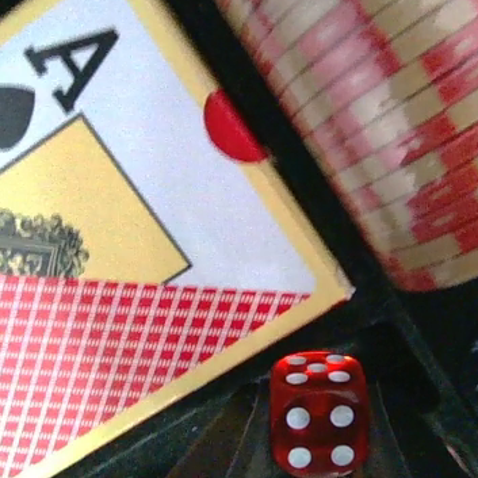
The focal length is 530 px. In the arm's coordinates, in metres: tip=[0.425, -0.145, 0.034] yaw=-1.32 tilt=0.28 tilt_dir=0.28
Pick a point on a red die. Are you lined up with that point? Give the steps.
Red die: at (320, 427)
Where the gripper would land: (321, 417)
Offset right in the picture ≈ 0.000 m
Offset up in the picture ≈ 0.004 m
Picture right, in the arm's axes = (cos(yaw), sin(yaw)) = (cos(-1.32), sin(-1.32)) = (0.248, -0.969)
Picture up, in the arm's axes = (-sin(yaw), cos(yaw)) = (0.969, 0.248)
Move = offset right * picture right + offset up * picture up = 0.000 * (0.248, -0.969) + 0.004 * (0.969, 0.248) = (0.004, 0.001) m
New position = tip + move = (0.425, -0.145) + (0.004, 0.001) = (0.429, -0.144) m
Distance to move = sqrt(0.004^2 + 0.001^2) = 0.004 m
Lined up (within 0.02 m)? 0.004 < 0.02, so yes
